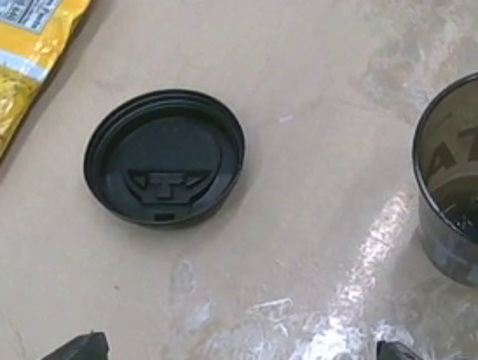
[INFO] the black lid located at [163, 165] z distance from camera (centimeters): 39.7
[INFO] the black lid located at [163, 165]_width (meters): 0.091
